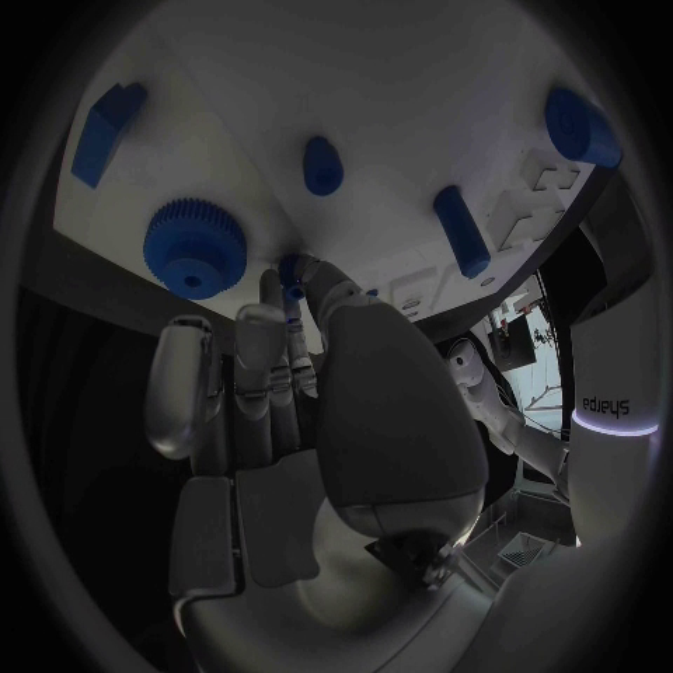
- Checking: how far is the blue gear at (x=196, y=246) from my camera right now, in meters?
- 0.075m
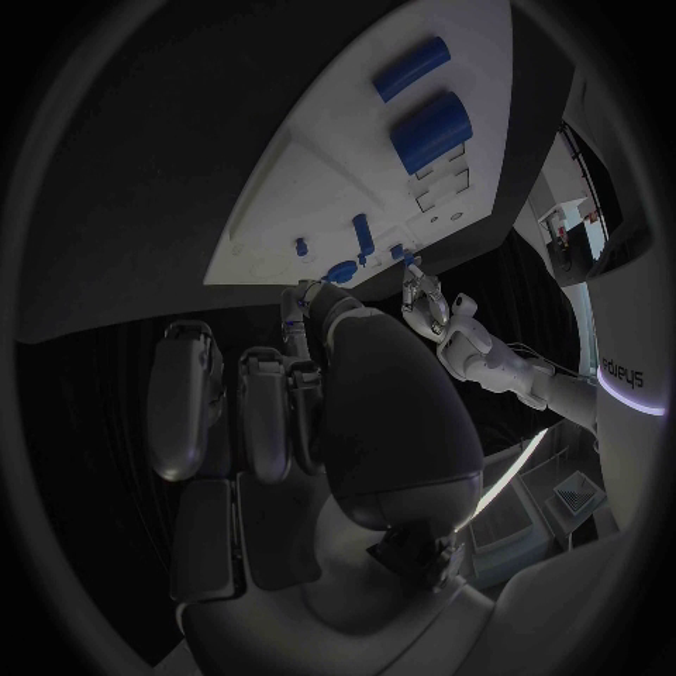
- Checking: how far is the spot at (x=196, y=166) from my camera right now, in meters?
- 0.100m
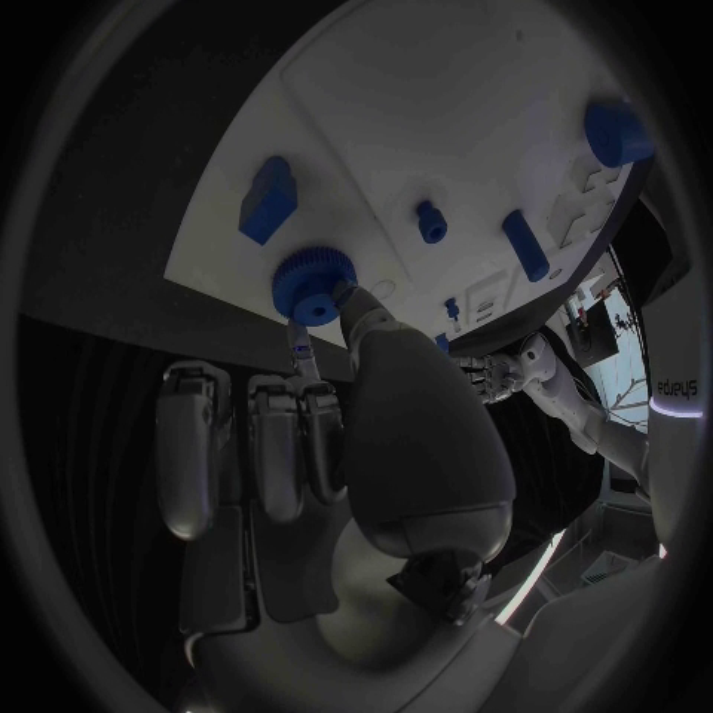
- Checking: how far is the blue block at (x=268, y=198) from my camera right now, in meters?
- 0.057m
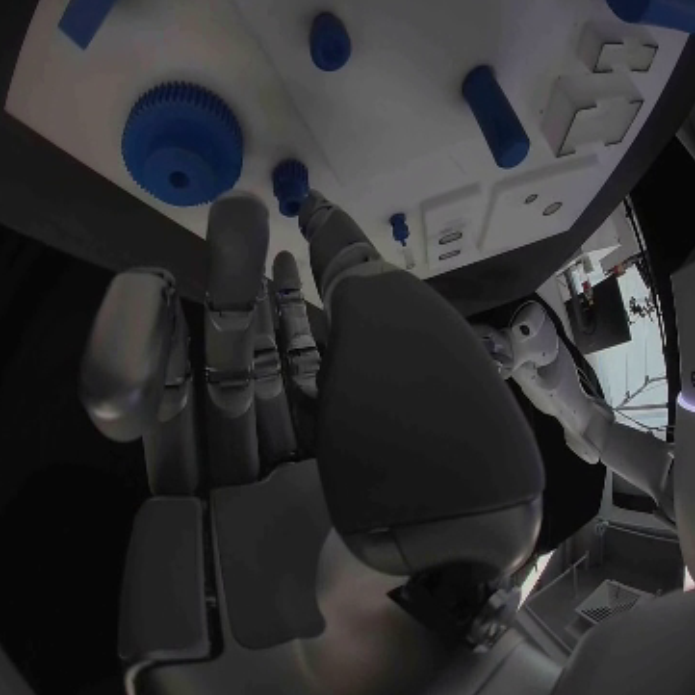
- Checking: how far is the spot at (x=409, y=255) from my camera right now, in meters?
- 0.262m
